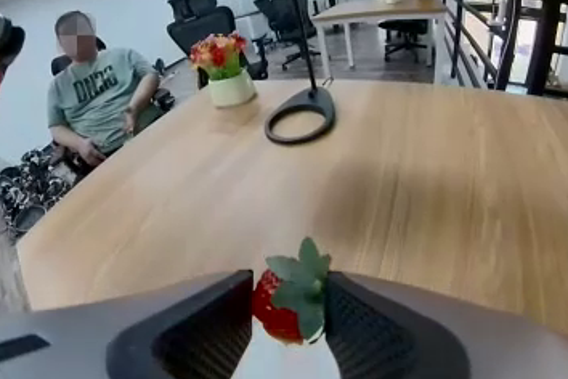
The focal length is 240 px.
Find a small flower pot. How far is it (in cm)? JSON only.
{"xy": [231, 92], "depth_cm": 62.3}
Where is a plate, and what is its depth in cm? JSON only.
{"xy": [299, 374], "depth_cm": 17.0}
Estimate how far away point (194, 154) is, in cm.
48.7
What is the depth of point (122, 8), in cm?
406.1
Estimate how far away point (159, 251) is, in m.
0.306
